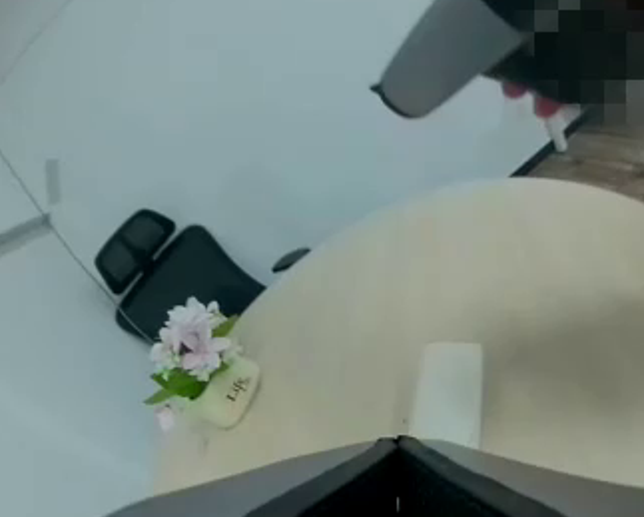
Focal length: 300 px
how far between the spot at pixel (639, 300) and the spot at pixel (278, 428)
Answer in cm. Tell me briefly.
=> 44.5 cm or so.
Compute the depth of the spot at pixel (639, 300) in camera coordinates. Answer in cm. Tell me briefly.
=> The camera is 16.9 cm from the spot at pixel (639, 300).
Estimate the true distance between the spot at pixel (417, 148) and the spot at pixel (461, 52). Answer in cm. Tell me briefly.
=> Best guess: 141.0 cm.
At what distance from the camera does the spot at pixel (461, 52) appear? Answer in cm. Tell me briefly.
=> It's about 7.6 cm away.
